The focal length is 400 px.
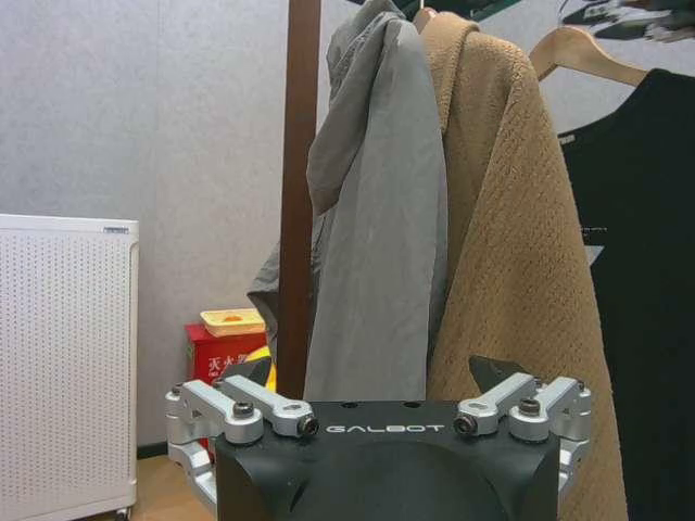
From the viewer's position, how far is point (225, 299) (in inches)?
65.97

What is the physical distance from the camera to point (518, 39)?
170.9cm

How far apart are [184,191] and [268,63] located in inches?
25.25

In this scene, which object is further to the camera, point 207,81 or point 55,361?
point 207,81

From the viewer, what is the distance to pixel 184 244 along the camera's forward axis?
159.2cm

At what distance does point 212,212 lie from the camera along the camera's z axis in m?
1.641

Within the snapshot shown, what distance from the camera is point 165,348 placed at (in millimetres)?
1552

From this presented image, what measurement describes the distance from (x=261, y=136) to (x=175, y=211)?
47.5 centimetres

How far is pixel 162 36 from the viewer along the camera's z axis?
143.6 cm

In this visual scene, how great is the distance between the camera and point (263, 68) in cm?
163.4

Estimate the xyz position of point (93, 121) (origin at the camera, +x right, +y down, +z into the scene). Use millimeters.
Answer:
(-865, -481, 1374)

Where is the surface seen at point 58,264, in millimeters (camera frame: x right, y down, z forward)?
(-791, 21, 1095)

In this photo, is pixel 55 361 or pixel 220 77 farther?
pixel 220 77

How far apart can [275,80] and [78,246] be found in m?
1.030

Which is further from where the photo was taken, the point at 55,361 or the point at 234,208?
the point at 234,208

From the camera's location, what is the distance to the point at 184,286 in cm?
159.1

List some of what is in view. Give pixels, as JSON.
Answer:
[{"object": "small red box", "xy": [223, 352]}]

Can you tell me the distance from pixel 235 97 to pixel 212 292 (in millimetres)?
818
